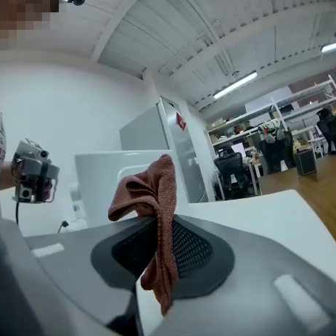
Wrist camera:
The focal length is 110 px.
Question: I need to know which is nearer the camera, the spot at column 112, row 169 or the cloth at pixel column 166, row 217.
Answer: The cloth at pixel column 166, row 217

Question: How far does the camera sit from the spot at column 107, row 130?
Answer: 42.5 in

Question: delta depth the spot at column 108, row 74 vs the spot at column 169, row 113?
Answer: 15.4 in

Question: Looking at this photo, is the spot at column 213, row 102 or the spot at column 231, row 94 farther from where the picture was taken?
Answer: The spot at column 213, row 102

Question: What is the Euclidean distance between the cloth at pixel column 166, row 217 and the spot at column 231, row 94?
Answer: 157.7 in

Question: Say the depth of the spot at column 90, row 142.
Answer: 36.7 in

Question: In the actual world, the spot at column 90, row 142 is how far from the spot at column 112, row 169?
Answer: 39.1 in

